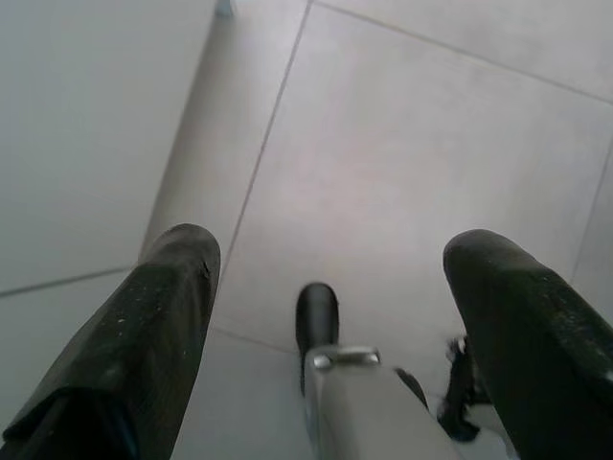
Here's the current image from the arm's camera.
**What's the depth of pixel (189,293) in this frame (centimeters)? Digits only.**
7.6

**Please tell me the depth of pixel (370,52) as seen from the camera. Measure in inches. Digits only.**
25.4

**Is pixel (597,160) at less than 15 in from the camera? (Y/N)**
N

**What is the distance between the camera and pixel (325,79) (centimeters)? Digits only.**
64.2

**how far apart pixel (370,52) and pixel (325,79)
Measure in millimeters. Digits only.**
88

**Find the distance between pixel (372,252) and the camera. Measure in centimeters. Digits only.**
65.4

